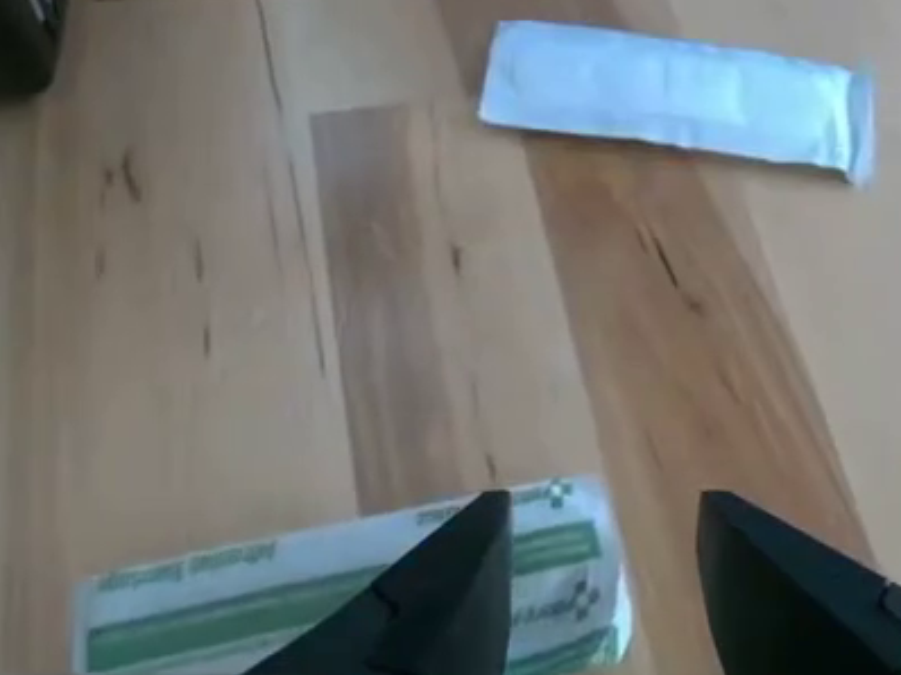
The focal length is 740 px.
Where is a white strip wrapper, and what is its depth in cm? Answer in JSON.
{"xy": [678, 96], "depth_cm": 16.5}
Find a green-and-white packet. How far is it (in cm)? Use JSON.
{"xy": [272, 608], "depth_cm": 12.0}
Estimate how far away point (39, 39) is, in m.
0.141
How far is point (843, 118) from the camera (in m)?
0.167
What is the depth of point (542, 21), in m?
0.172
